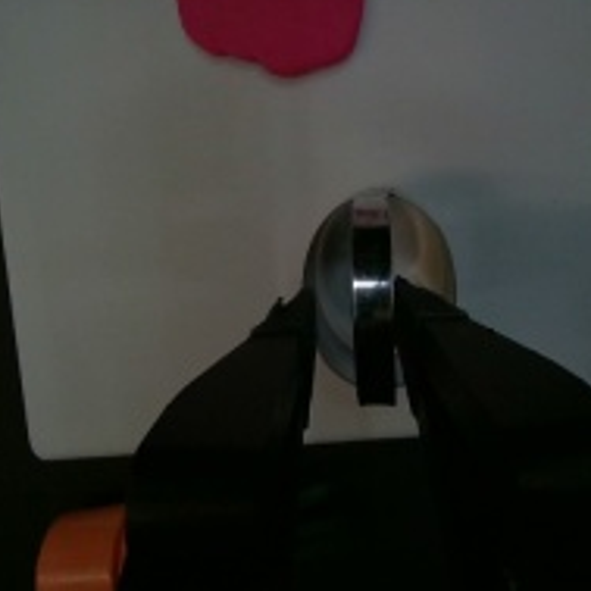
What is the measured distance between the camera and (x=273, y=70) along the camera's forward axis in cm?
19.4

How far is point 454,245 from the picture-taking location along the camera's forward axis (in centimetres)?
19.6

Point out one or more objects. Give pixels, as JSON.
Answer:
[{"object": "cutter", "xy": [376, 276]}]

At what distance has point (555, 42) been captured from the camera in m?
0.178

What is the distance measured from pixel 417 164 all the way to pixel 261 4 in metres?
0.078

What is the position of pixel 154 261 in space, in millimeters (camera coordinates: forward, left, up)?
(217, 61, 11)

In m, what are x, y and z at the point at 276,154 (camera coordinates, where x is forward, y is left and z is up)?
(0.201, 0.008, 0.044)

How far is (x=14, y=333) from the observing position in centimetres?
23.7

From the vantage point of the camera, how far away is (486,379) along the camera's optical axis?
8.7 cm

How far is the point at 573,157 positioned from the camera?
184 millimetres

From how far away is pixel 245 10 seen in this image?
19.2cm

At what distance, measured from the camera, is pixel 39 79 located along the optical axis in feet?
0.698

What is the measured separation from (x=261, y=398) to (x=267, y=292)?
0.402ft

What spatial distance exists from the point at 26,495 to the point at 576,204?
10.63 inches

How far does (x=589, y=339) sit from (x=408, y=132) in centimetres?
9.8
